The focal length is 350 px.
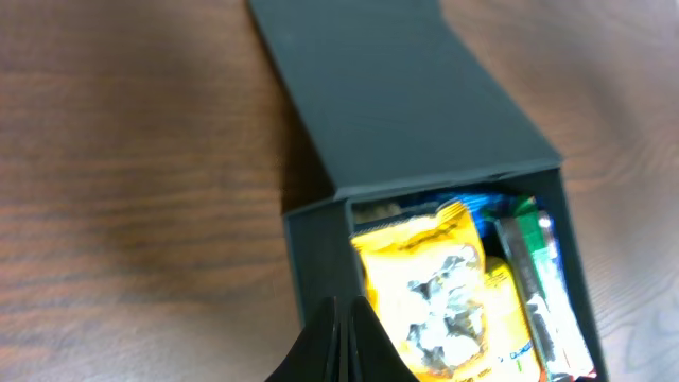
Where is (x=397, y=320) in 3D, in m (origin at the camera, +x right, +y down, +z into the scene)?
(0.029, 0.069, 0.182)

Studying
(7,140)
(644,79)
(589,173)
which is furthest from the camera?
(644,79)

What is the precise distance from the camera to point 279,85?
24.8 centimetres

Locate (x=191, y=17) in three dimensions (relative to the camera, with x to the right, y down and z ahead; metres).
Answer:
(-0.099, -0.114, 0.225)

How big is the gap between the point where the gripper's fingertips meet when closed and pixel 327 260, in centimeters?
9.7

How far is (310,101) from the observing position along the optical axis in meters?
0.197

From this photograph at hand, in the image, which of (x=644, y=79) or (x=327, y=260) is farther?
(x=644, y=79)

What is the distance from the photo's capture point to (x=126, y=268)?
0.612 feet

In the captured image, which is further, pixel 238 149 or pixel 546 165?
pixel 546 165

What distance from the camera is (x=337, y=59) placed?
23.5cm

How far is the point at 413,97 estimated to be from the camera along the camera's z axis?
23.9 centimetres

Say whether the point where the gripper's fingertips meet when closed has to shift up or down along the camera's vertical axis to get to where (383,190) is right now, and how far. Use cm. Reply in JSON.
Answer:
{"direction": "up", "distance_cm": 3.4}

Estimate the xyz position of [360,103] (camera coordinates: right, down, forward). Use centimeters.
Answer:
(1.1, -5.4, 21.2)

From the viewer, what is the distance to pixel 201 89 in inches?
8.68

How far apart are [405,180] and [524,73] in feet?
1.026

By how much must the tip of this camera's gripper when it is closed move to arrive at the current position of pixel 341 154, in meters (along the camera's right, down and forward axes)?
(0.000, -0.053, 0.083)

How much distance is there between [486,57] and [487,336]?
290 mm

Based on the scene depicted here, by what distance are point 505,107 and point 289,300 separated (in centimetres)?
22.5

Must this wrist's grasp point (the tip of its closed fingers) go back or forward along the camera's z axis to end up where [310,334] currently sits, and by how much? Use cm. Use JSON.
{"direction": "back", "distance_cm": 2.5}

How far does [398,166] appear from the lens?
189mm

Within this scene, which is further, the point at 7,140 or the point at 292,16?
the point at 292,16

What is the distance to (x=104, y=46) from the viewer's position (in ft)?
0.649

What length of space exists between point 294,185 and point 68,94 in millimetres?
137

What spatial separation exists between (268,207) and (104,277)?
98 mm

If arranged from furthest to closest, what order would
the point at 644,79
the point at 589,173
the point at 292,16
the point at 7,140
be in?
the point at 644,79 > the point at 589,173 > the point at 292,16 > the point at 7,140

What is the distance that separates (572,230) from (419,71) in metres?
0.163

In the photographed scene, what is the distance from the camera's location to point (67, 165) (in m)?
0.181
